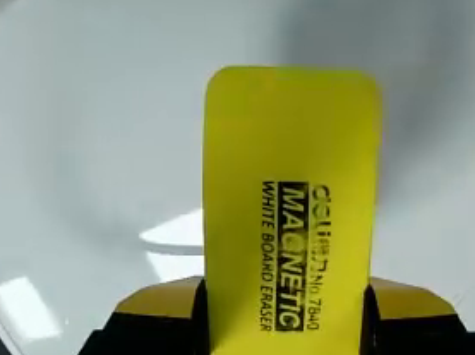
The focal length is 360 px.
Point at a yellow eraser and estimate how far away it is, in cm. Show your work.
Location: (288, 131)
Endpoints: (204, 234), (370, 239)
Size in the image = sqrt((370 - 204)^2 + (239 - 234)^2) = 166 px
Physical size ≈ 4.3 cm
Depth = focal length * physical size / size in the image = 360 * 4.3 / 166 = 9.3 cm
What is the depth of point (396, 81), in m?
0.180
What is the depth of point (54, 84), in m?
0.182
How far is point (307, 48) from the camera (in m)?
0.179
